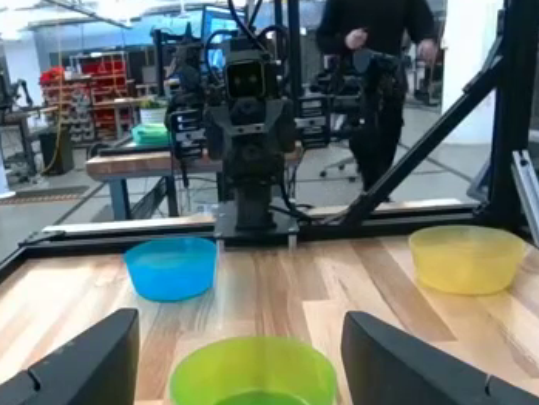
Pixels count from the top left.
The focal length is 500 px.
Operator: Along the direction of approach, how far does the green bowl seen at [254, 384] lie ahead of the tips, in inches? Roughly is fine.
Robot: Roughly 10 inches ahead of the tips.
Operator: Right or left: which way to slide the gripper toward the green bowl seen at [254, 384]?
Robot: The green bowl seen at [254, 384]? right.
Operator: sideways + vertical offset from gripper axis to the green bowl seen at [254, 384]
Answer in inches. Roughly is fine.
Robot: Move 1 inch to the right and 8 inches down.
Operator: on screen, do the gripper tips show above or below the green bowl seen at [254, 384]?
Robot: The gripper tips appear above the green bowl seen at [254, 384] in the photo.
